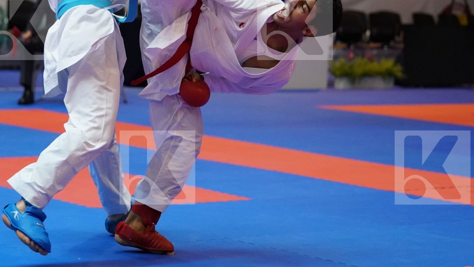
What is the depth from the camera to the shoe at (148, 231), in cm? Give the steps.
Opposite edges: (115, 240), (169, 240)
True size parallel to the image plane ≈ 22.4 cm
Apparent size = 169 − 115 = 54 px
Focal length ≈ 1620 px
Depth = focal length × true size / apparent size = 1620 × 22.4 / 54 = 672.0 cm
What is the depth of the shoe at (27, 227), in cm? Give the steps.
Opposite edges: (2, 210), (50, 249)
True size parallel to the image plane ≈ 24.1 cm
Apparent size = √((50 − 2)² + (249 − 210)²) = 62 px
Depth = focal length × true size / apparent size = 1620 × 24.1 / 62 = 629.7 cm
